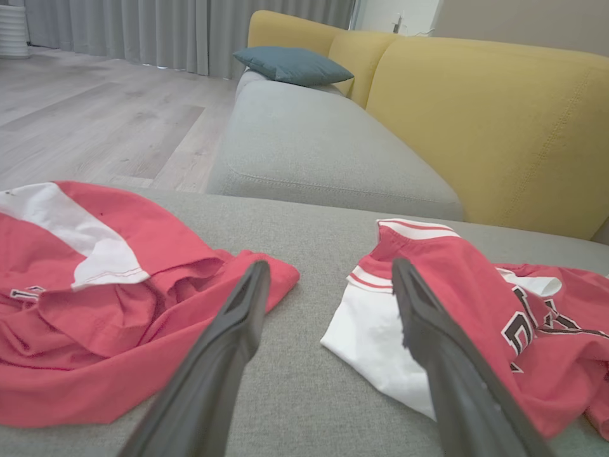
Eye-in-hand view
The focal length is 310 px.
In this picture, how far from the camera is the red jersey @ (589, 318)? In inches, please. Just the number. 12
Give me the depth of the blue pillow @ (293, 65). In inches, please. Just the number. 61
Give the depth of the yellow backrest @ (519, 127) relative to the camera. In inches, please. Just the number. 24
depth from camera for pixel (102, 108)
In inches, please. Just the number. 72
